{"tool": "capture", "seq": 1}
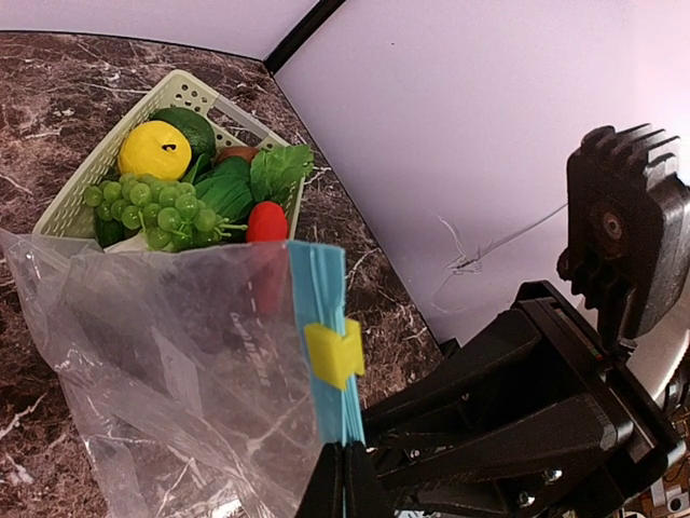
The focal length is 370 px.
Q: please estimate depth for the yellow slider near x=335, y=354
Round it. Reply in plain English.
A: Maybe 8 centimeters.
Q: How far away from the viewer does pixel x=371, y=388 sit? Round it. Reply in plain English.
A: 48 centimeters.
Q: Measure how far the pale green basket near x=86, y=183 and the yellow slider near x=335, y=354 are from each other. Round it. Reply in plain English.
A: Roughly 30 centimeters.
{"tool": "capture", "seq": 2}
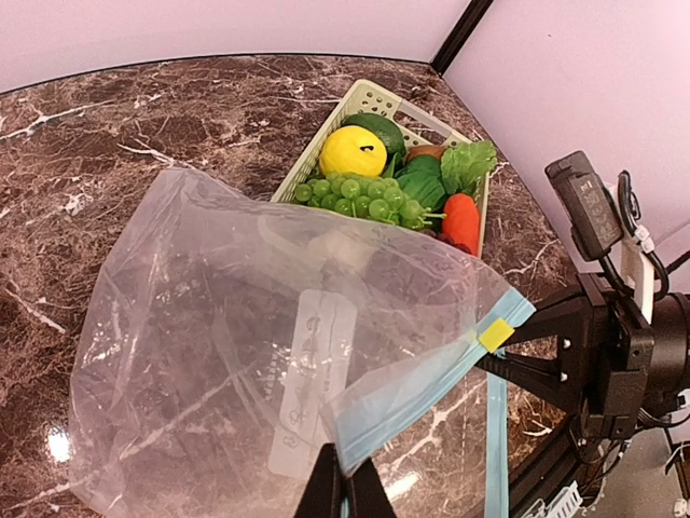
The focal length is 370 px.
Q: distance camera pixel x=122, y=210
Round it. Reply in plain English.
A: About 34 centimeters from the camera.
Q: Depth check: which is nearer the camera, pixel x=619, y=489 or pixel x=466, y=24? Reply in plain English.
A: Pixel x=619, y=489 is nearer the lens.
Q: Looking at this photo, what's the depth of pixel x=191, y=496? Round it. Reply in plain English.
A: Pixel x=191, y=496 sits about 25 centimeters away.
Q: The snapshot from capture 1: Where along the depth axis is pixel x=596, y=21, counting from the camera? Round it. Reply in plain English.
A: Estimated at 42 centimeters.
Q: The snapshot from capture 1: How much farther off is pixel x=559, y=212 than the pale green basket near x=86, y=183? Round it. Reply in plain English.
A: 28 centimeters farther.
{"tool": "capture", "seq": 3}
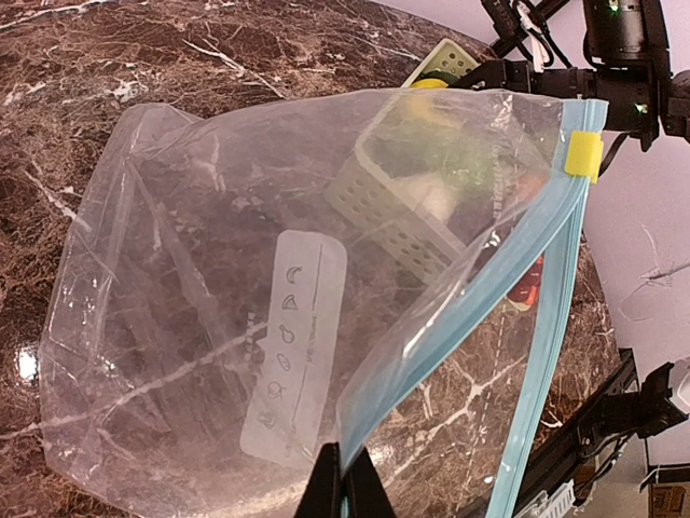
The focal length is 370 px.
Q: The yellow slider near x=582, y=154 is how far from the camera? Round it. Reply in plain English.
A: It's 9 centimeters away.
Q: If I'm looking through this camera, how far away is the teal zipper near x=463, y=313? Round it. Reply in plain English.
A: Close to 9 centimeters.
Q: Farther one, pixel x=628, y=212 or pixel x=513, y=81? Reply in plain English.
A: It's pixel x=628, y=212.
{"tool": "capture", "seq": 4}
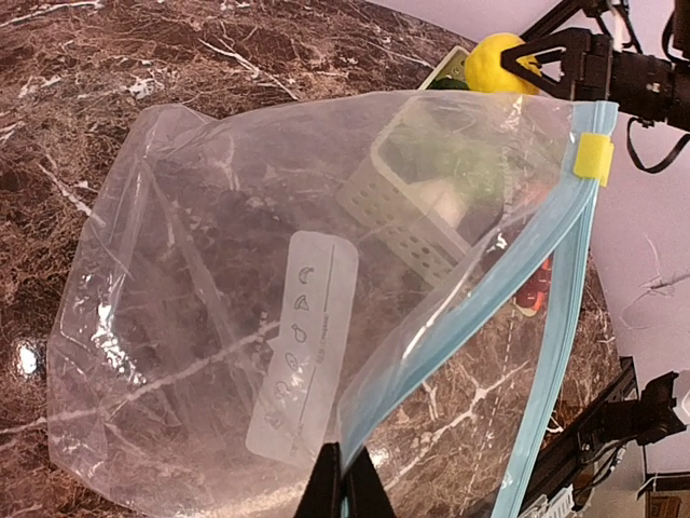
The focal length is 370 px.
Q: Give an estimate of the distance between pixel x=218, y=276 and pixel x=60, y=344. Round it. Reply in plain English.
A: Roughly 13 centimeters in a straight line.
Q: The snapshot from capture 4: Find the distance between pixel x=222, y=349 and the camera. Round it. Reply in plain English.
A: The depth is 26 centimeters.
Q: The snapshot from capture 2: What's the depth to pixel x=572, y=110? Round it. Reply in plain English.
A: The depth is 56 centimeters.
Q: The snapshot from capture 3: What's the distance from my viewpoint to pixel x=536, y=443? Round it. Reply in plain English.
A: 36 centimeters.
